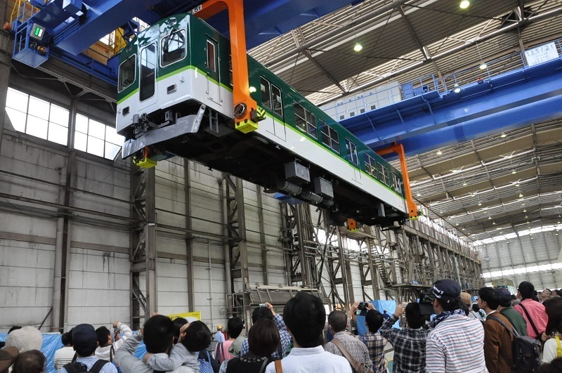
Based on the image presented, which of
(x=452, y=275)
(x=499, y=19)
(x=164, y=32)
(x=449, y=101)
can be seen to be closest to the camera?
(x=164, y=32)

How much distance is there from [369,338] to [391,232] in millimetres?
31266

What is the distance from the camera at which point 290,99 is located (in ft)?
33.7

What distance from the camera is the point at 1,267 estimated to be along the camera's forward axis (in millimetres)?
11406

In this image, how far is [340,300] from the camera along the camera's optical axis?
23141 mm

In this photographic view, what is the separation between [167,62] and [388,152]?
12.2 metres

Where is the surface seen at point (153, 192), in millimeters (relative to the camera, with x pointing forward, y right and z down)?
(14938, -4468, 197)

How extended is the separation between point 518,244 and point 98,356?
2678 inches

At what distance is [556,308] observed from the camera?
366 cm

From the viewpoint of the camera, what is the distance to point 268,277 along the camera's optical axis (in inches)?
798

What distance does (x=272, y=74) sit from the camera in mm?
9836

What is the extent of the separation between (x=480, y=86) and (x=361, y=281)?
16174 millimetres

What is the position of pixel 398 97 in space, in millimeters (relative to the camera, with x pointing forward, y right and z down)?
(16344, 4511, -3421)

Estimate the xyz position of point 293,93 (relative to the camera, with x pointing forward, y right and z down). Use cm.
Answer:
(1059, 32, -230)

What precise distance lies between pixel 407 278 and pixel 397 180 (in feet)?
54.9

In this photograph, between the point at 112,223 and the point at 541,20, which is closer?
the point at 112,223

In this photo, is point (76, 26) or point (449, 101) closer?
point (76, 26)

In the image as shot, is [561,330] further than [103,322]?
No

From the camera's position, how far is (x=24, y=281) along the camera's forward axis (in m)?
11.8

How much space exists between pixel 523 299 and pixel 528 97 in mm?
11460

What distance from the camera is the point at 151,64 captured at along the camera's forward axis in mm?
8102

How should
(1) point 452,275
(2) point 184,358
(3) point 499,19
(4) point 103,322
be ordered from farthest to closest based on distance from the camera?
(1) point 452,275
(3) point 499,19
(4) point 103,322
(2) point 184,358

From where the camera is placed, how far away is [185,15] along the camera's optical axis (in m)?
8.01
